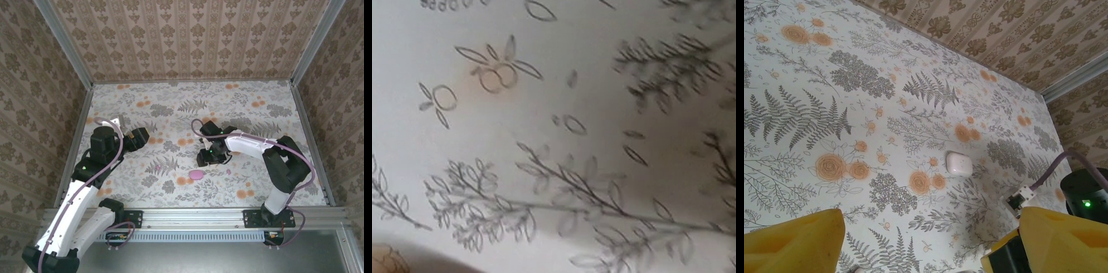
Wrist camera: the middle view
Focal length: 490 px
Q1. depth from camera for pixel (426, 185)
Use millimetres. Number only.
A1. 123

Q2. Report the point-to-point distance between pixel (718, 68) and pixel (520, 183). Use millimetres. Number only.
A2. 51

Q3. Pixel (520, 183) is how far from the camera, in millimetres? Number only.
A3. 113

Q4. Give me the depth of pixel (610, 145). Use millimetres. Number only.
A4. 101

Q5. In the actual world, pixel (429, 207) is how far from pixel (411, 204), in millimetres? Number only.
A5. 5

